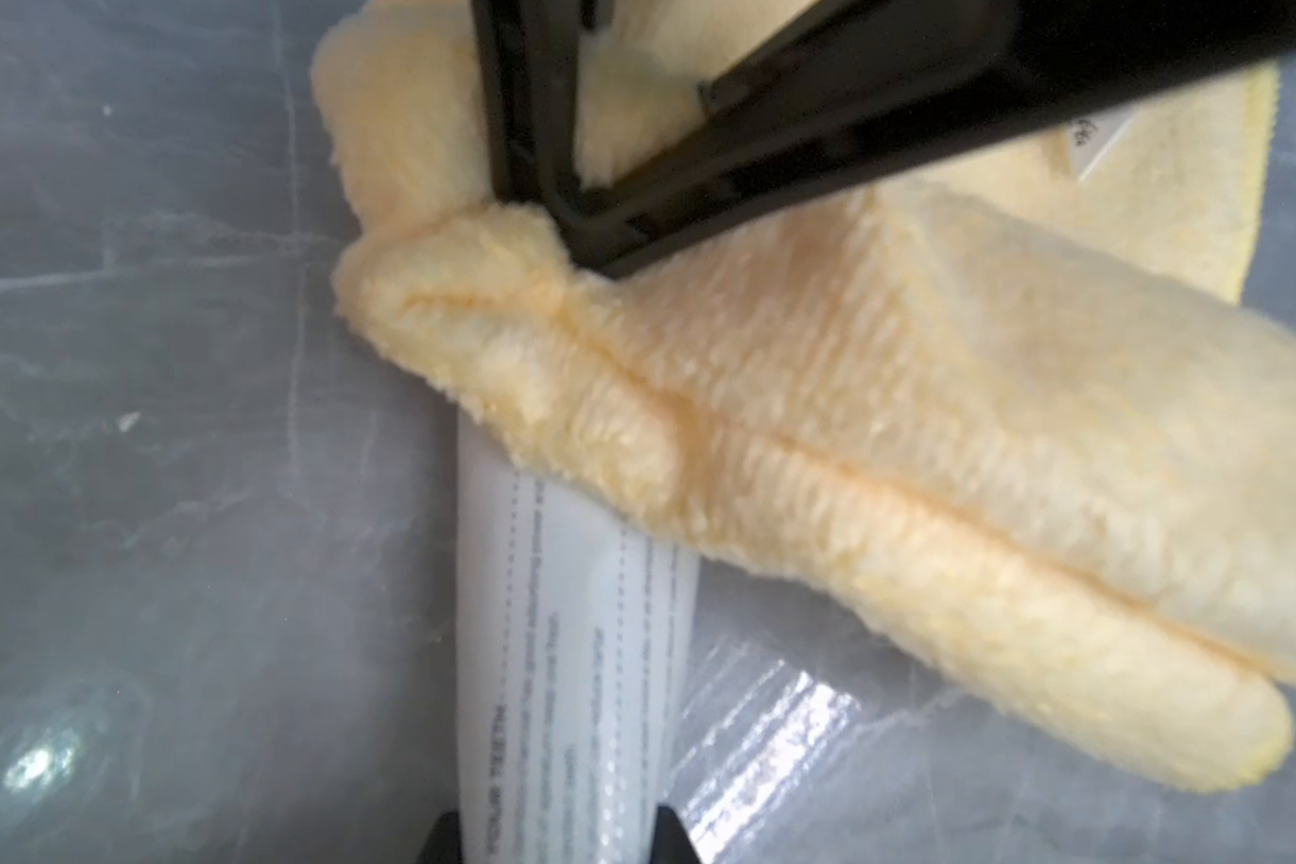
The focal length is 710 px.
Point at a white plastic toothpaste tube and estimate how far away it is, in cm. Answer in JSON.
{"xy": [571, 594], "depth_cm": 8.6}
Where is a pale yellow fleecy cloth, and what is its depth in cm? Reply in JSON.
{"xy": [896, 399], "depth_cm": 7.7}
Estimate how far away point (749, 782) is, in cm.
11.0
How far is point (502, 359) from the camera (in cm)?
9.0
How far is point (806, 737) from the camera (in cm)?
11.2
